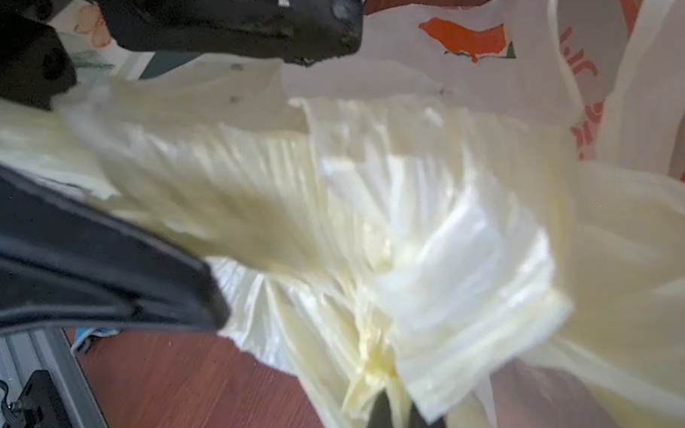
[request] What's the range from the camera to the surface at (138, 19)? Give it in m. No need to be exact.
[reply] 0.13
[request] Measure how far the surface at (54, 407) and the surface at (272, 421) are from each other. Give it in m. No need to be exact.
[reply] 0.24
[request] The surface at (272, 421) and the surface at (54, 407): which of them is farther from the lens?
[reply] surface at (54, 407)
[request] The surface at (399, 321) is how far from the camera? Give it in m. No need to be exact.
[reply] 0.08
[request] Tell me whether the surface at (275, 395) is closer to the camera than the surface at (351, 293). (Y/N)
[reply] N
